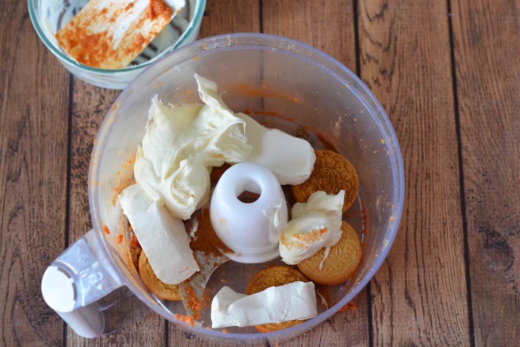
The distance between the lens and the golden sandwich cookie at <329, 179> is 46.6 cm.
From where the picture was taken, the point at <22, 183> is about 48.5 cm away.
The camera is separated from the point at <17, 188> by 48.4 cm.
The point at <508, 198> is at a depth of 48.4 cm.
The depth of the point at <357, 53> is 50.5 cm.
